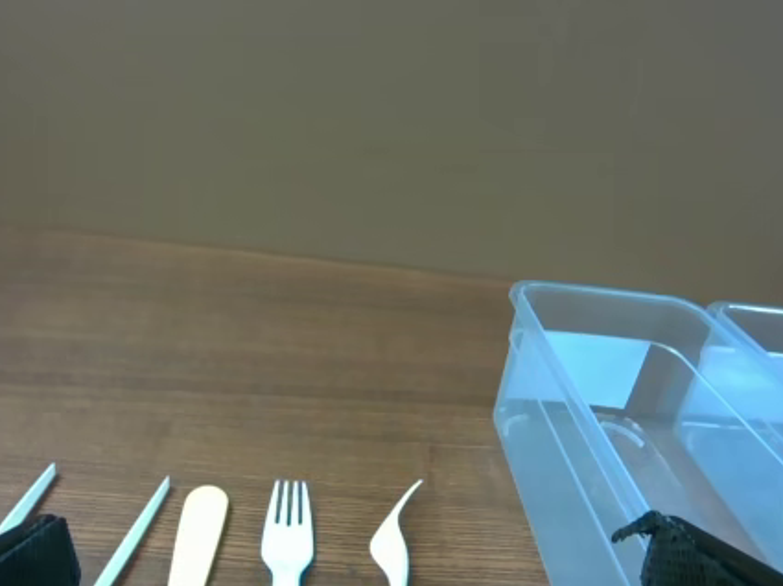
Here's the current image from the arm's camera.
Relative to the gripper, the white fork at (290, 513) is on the left.
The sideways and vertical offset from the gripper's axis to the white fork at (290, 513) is 1.5 inches left and 6.1 inches down.
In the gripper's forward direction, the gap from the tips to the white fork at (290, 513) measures 6.9 inches.
